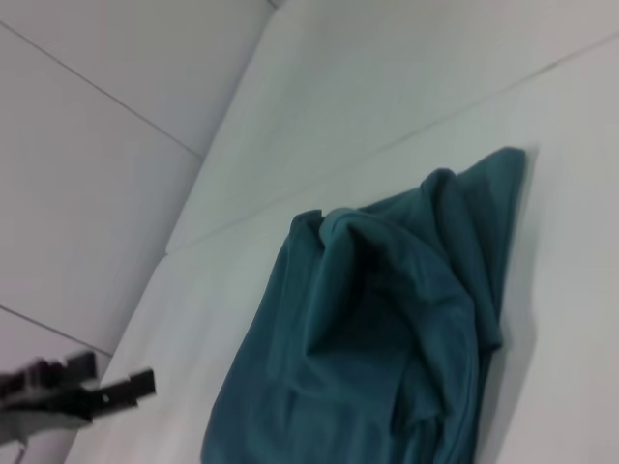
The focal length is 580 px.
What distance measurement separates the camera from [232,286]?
666 mm

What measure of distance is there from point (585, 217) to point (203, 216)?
0.652m

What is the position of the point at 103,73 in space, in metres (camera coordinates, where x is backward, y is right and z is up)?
(-0.992, -0.354, 0.270)

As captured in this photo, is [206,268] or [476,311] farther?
[206,268]

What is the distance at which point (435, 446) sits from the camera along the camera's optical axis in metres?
0.315

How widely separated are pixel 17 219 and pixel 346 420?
0.686 metres

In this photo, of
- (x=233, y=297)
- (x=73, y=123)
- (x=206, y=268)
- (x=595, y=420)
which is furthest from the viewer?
(x=73, y=123)

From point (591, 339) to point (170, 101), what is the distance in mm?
918

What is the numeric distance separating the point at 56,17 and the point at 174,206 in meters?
0.355

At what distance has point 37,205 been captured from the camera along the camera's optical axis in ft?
2.930

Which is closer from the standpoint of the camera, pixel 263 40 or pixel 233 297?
pixel 233 297

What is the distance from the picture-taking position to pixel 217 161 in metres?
0.993

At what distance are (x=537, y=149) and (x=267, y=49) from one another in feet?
2.703

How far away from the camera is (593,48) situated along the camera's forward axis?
0.391m

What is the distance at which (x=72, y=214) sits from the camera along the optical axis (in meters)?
0.921

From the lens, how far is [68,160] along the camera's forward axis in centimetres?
93.2

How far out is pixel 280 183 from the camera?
71.2 cm

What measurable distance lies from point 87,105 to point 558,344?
0.874 metres

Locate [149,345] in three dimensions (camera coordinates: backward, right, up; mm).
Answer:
(-786, -221, -148)

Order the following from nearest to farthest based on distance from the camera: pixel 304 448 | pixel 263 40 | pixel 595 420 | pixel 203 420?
pixel 595 420, pixel 304 448, pixel 203 420, pixel 263 40

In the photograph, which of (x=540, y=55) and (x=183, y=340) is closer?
(x=540, y=55)

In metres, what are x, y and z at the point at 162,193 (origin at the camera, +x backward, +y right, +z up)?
(-1.019, -0.266, 0.071)

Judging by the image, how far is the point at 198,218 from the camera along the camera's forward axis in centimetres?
90.6
